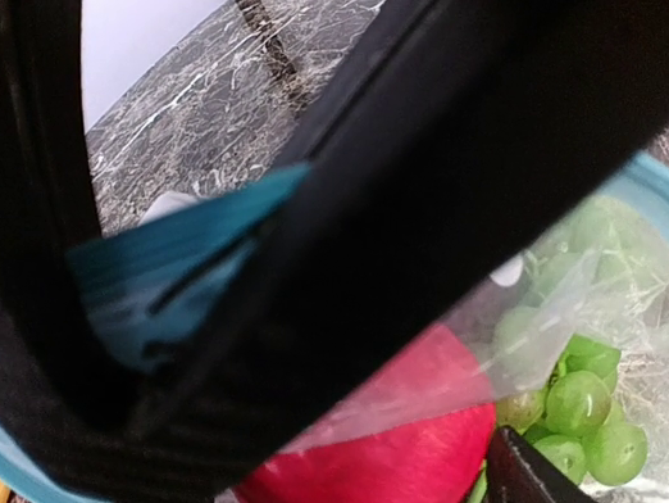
[request] Work out how far left or right the red fruit near <405, 475> is from the claw.
[reply] Just about 1.1 cm right.
